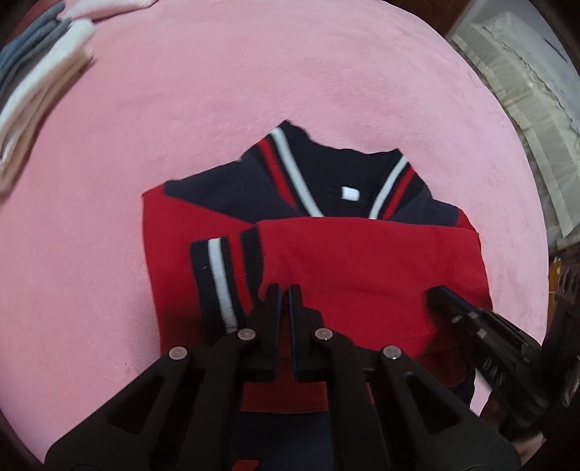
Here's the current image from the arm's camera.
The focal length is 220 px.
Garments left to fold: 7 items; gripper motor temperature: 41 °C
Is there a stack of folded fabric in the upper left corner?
Yes, there is.

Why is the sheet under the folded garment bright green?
The sheet under the folded garment is pink, not green.

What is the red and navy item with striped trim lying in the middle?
A folded garment

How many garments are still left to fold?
There are 7 items left to fold.

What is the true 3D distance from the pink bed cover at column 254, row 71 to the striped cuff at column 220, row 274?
~22.7cm.

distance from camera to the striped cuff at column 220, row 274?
~13.3cm.

